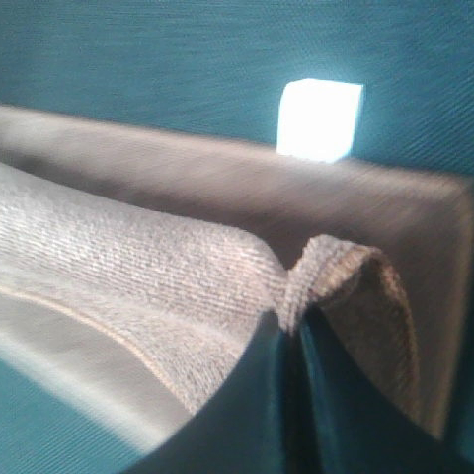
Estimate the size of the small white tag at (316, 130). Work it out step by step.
Actual size ~ 2.5 cm
Edge pixels: (312, 160), (324, 80)
Apparent size = sqrt((324 - 312)**2 + (160 - 80)**2) = 81 px
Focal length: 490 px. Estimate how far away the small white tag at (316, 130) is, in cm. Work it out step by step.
Depth = focal length * actual size / apparent size = 490 * 2.5 / 81 = 15.1 cm
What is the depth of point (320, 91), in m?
0.153
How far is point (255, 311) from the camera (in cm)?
13.3
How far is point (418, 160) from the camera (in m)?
0.140
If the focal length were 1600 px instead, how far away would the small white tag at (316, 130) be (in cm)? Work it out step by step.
Depth = focal length * actual size / apparent size = 1600 * 2.5 / 81 = 49.4 cm
